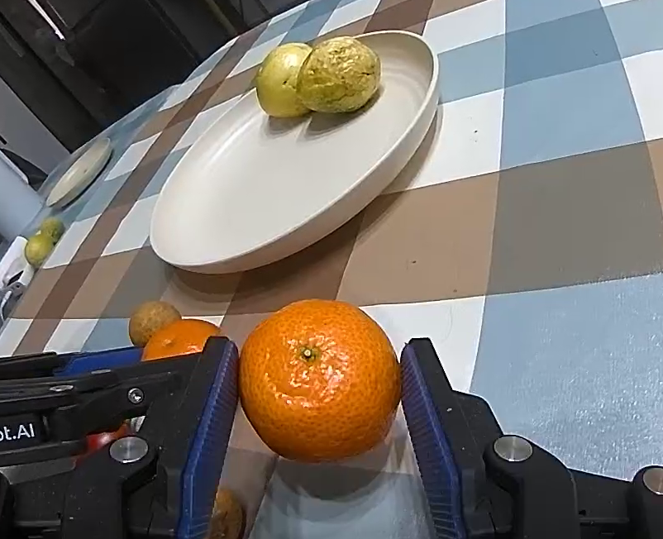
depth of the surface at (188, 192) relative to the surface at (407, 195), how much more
105 millimetres

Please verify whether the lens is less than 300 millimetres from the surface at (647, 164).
Yep

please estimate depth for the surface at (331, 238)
247 millimetres

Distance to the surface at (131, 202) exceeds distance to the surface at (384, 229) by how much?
220 millimetres

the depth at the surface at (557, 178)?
191 millimetres

